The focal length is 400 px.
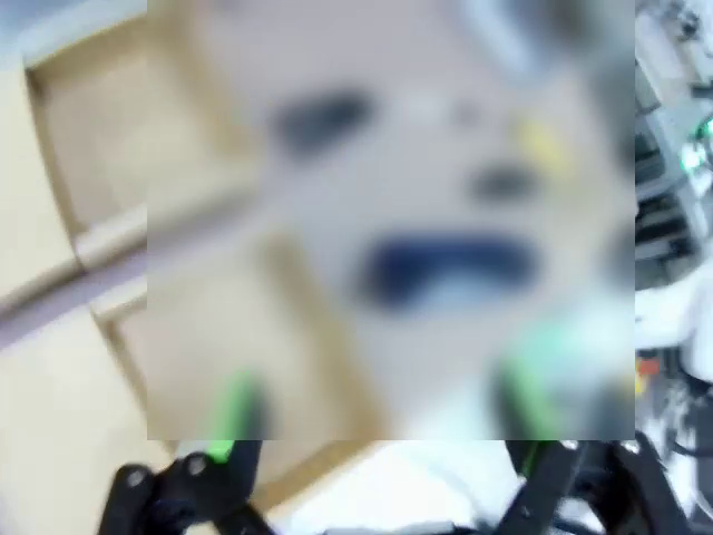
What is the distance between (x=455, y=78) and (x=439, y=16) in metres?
0.139

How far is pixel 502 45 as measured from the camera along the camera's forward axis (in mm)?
655

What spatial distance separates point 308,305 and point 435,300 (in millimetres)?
172

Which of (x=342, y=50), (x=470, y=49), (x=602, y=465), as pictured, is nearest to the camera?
(x=602, y=465)

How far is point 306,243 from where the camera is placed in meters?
0.453

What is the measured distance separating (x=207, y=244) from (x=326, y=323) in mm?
149

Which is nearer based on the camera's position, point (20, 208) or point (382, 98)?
point (20, 208)

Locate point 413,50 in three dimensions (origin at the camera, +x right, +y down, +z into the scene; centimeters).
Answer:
(9.0, -34.7, 56.1)

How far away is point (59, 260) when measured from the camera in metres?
0.262

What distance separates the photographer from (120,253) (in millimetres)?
296

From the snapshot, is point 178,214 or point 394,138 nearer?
point 178,214

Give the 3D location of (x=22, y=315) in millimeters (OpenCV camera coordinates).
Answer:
(-283, 36, 258)

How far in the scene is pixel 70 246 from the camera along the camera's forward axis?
0.269m

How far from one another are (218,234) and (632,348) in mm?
765

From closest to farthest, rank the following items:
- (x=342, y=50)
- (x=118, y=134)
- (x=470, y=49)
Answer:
(x=118, y=134), (x=342, y=50), (x=470, y=49)

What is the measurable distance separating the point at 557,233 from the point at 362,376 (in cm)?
45.4

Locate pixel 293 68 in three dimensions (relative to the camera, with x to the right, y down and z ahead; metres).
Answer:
(-0.081, -0.264, 0.473)

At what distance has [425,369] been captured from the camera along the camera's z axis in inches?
19.62

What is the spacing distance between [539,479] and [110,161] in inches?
17.89

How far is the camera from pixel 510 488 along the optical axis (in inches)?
28.18

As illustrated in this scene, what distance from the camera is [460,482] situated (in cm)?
66.9

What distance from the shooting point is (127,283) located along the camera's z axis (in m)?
0.295
